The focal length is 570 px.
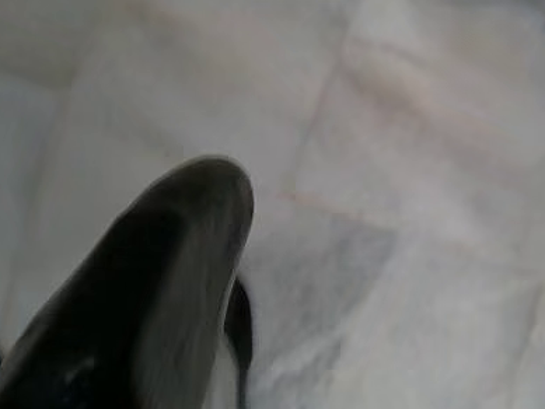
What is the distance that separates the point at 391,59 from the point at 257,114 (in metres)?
0.170

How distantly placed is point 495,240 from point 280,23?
35.5cm

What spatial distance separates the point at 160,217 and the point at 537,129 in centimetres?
65.3

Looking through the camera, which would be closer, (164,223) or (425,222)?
(164,223)

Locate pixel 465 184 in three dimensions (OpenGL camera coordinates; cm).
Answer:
(22.5, 2.3, -63.6)

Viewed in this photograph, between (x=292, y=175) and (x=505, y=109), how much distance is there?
0.264 metres

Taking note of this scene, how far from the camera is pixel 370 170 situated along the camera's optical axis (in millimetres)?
642

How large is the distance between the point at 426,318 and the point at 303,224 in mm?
175

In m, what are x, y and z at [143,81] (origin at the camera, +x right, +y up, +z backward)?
(-0.144, 0.139, -0.658)

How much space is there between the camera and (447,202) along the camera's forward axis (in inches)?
25.07

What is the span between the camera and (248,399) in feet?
2.098

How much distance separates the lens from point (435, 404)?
630 mm

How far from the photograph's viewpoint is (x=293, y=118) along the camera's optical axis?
2.128 ft

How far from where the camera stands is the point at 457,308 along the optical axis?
2.074 feet

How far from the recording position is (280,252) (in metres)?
0.643

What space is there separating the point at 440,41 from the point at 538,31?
123mm

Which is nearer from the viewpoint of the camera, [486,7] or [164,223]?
[164,223]

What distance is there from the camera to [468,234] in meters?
0.634

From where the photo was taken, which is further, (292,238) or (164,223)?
(292,238)

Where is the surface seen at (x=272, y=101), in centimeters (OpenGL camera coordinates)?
(0.1, 11.8, -65.1)

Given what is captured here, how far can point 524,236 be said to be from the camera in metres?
0.631
